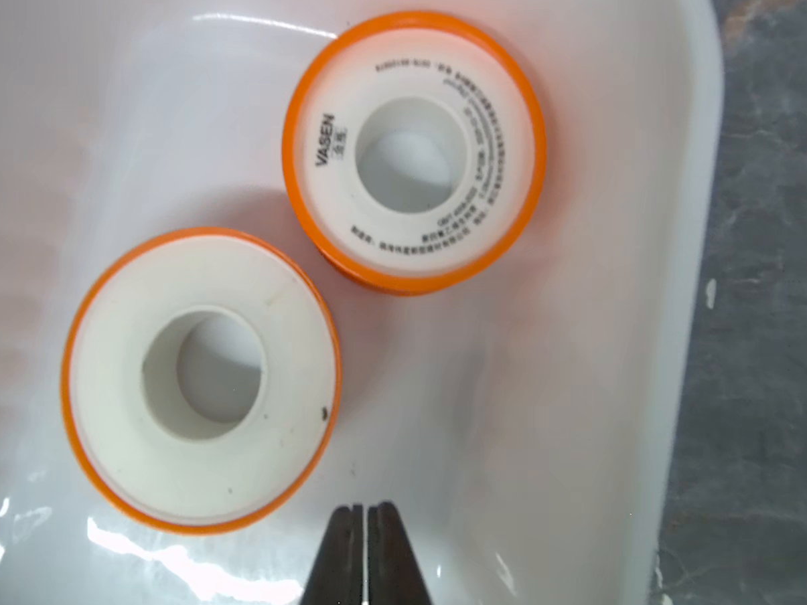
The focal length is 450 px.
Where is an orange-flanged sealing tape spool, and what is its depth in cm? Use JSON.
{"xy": [415, 136], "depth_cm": 14.2}
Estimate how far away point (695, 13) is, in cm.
8.3
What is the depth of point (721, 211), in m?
0.146
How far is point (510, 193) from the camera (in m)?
0.120
